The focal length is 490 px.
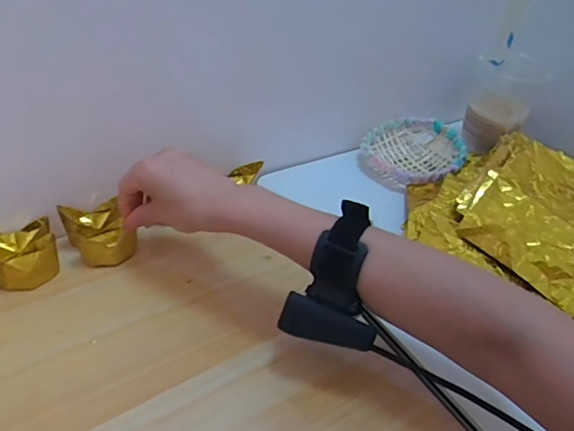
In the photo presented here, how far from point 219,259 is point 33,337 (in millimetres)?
166

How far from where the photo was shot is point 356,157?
61.5cm

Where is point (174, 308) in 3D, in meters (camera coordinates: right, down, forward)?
(-0.097, 0.080, 0.428)

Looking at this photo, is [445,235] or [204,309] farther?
[445,235]

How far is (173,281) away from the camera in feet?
1.491

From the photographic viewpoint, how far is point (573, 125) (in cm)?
71.2

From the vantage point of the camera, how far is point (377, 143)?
0.639 metres

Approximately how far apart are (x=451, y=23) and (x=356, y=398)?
45.9 cm

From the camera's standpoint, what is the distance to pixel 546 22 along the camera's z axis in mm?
543

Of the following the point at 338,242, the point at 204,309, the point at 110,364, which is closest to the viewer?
the point at 338,242

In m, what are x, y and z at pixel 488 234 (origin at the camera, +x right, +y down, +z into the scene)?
(0.198, 0.018, 0.483)

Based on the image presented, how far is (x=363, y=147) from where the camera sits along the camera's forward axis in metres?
0.609

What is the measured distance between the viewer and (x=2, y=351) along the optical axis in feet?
1.273

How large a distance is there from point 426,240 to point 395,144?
0.193 m

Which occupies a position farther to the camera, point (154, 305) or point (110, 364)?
point (154, 305)

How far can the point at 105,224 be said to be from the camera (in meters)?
0.469

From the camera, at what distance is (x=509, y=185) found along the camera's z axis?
0.486 meters

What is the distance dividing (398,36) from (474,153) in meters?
0.190

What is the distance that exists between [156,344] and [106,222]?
0.137 metres

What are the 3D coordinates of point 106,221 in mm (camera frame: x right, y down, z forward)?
(-171, 6, 469)

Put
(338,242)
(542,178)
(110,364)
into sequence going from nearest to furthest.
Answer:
(338,242), (110,364), (542,178)

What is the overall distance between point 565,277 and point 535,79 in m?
0.334
